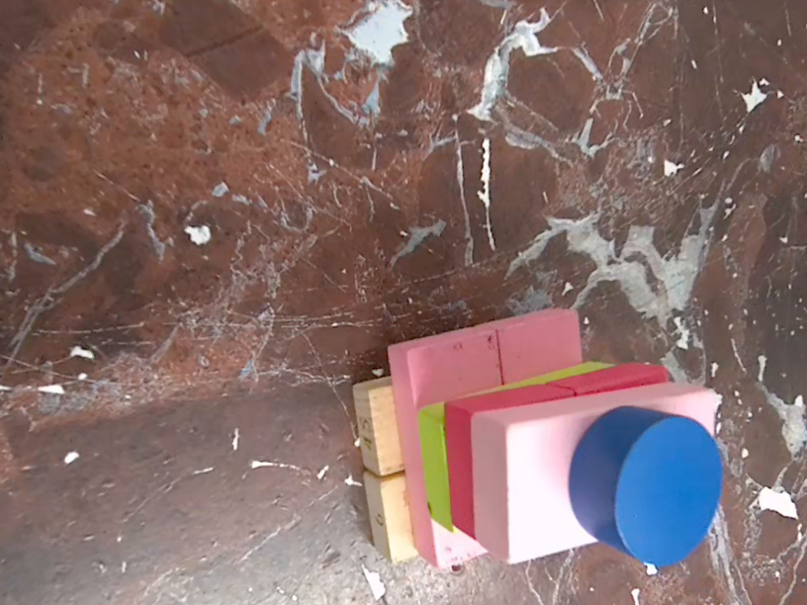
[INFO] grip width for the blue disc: 33 millimetres
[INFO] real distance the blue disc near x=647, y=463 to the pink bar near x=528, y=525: 28 millimetres
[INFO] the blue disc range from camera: 137 millimetres
